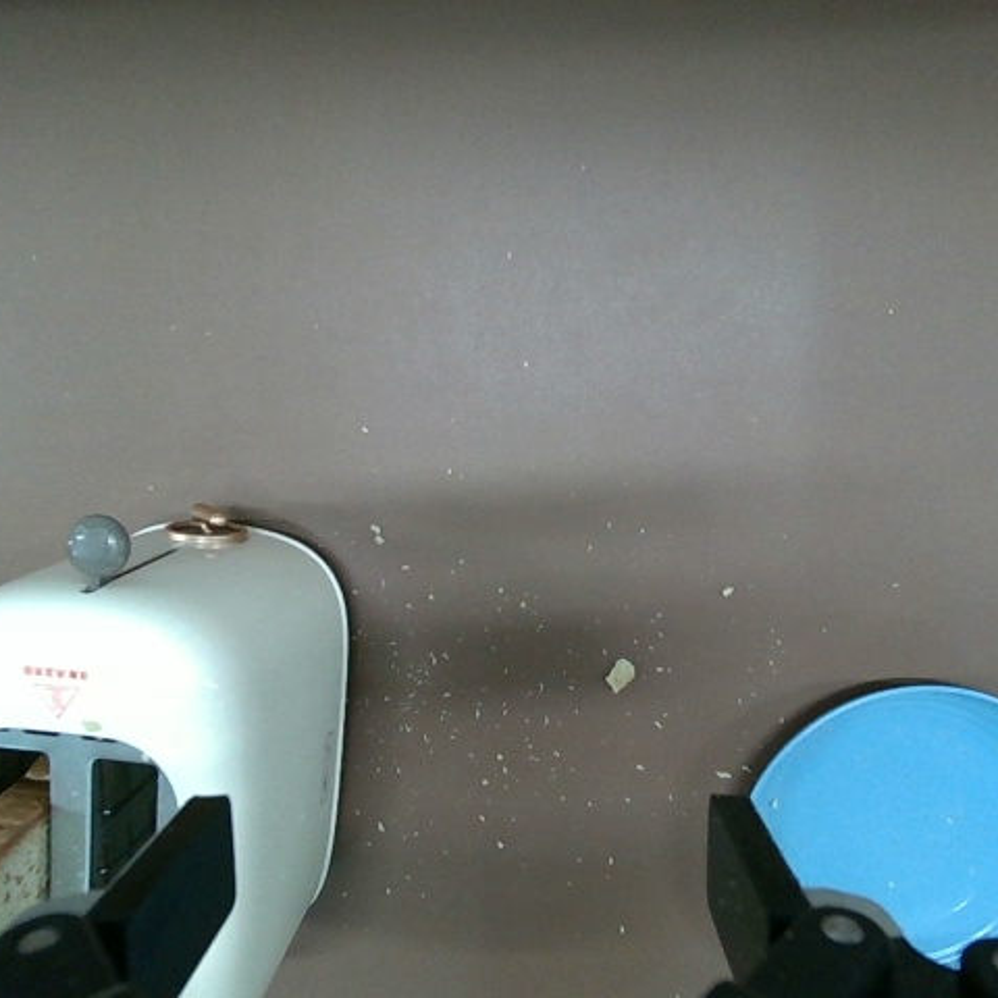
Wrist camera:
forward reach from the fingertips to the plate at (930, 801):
278 mm
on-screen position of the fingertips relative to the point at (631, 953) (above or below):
above
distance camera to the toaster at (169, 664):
291 mm
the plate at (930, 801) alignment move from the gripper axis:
right 239 mm / down 129 mm
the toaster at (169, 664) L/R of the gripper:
left
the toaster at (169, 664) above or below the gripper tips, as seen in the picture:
above
